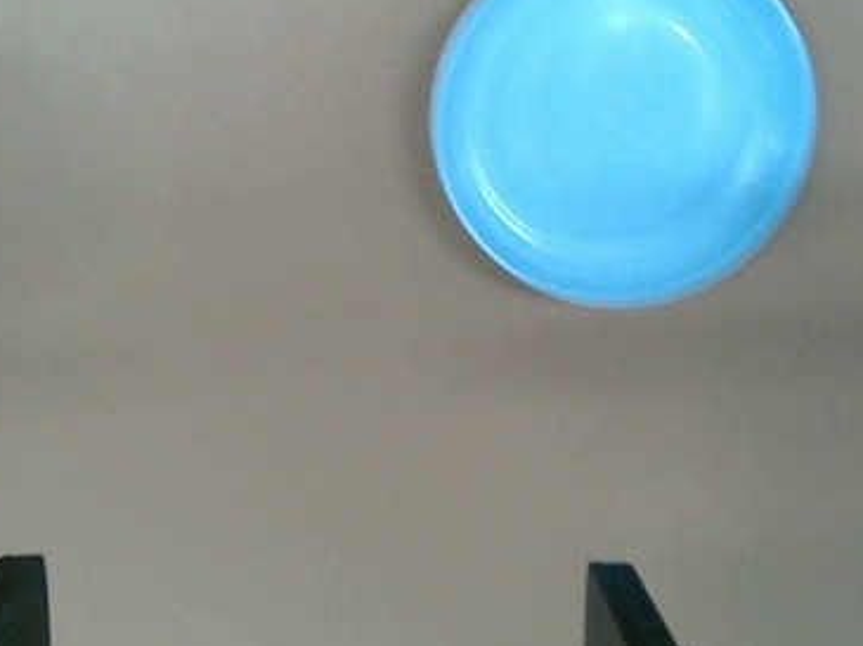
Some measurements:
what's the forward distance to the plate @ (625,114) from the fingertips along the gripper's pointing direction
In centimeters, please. 34.4 cm along the approach axis.
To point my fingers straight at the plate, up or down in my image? That's a move up.
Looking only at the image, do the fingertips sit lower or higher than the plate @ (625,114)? In the image, the fingertips appear lower than the plate @ (625,114).
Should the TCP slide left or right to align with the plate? Pretty sure it's right.
